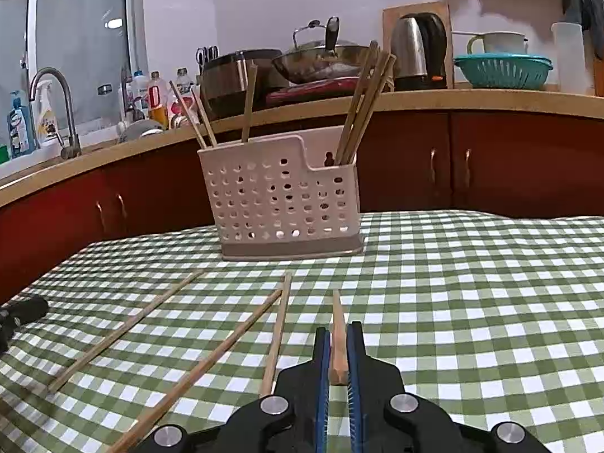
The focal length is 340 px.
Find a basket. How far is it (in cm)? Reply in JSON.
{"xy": [278, 205], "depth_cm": 38.9}
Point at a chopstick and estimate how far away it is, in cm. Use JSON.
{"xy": [148, 419], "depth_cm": 18.8}
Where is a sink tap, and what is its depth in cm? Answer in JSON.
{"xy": [74, 149], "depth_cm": 94.0}
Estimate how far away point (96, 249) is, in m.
0.569
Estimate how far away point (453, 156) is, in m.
0.645
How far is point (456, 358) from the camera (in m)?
0.227
